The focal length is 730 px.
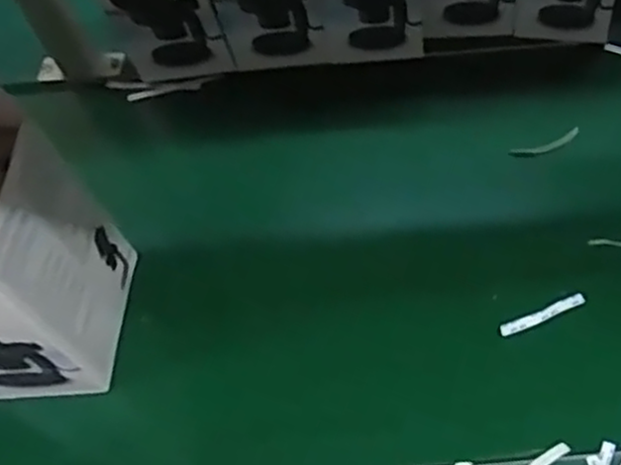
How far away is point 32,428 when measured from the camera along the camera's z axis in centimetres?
93.8

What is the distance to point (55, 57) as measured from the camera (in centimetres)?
94.6

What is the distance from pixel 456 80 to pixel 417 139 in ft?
0.282

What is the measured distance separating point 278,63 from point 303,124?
0.080 m

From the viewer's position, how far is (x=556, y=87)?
2.785ft

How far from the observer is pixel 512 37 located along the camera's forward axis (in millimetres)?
864

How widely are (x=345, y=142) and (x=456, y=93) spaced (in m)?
0.152

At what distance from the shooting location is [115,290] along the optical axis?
0.747 meters

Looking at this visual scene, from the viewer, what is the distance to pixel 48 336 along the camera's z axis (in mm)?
645

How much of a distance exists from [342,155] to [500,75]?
22.1 cm

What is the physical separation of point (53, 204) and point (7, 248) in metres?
0.075

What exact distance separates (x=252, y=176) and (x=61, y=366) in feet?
1.274

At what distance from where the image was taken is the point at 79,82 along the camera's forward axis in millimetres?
973

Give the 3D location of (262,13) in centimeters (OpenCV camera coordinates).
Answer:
(-4.7, -24.9, 84.7)

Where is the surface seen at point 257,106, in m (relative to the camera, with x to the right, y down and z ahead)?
(-0.059, -0.159, 0.937)

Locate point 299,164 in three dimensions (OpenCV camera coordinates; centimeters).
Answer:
(-0.7, -8.8, 95.4)

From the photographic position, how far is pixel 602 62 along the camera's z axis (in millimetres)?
846

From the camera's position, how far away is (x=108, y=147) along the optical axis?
103.6 cm

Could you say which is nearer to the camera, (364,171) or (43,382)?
(43,382)
